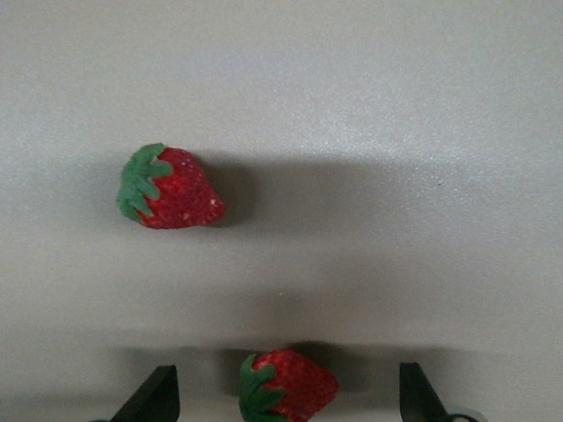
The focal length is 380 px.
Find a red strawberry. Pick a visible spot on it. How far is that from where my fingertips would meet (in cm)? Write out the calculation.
Where the fingertips would meet: at (289, 372), depth: about 16.4 cm
Red strawberry: at (166, 192), depth: about 12.9 cm
Ahead = object depth - fingertip depth = 12.9 - 16.4 = -3.5 cm
Right of the fingertips: about -4.0 cm
Down from the fingertips: about -7.4 cm
Distance = sqrt(ahead^2 + right^2 + down^2) = sqrt((-3.5)^2 + (-4.0)^2 + (-7.4)^2) = 9.1 cm
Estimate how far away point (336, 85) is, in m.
0.144
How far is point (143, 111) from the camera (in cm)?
14.9
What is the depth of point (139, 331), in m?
0.162
